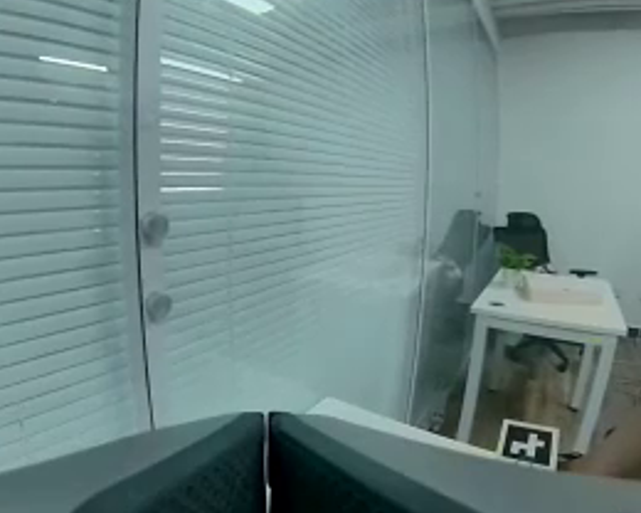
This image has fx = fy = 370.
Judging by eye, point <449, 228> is 174 cm from the camera.
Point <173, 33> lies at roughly 42 cm from the camera.
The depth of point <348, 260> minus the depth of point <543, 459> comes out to 57 cm.
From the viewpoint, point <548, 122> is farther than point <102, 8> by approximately 268 cm.
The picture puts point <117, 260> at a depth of 40 cm.
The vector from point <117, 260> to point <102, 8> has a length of 30 cm.
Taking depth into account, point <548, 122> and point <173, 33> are 354 cm apart.
